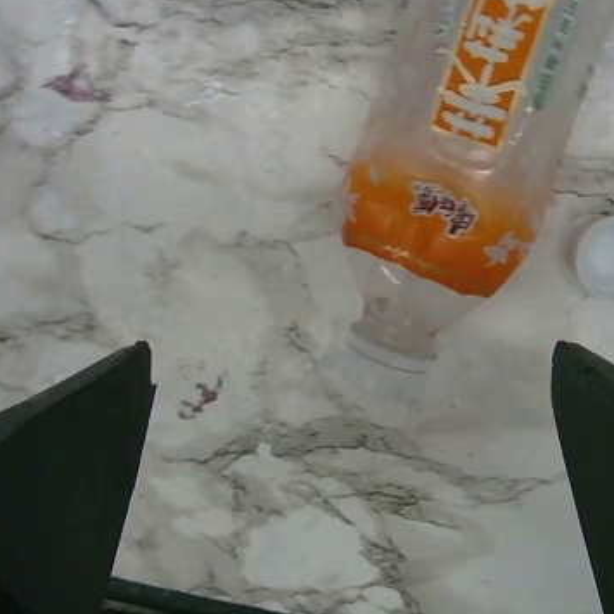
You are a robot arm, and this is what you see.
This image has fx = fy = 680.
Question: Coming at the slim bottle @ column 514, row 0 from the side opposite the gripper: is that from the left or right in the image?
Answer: right

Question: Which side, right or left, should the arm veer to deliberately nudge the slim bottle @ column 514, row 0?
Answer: right

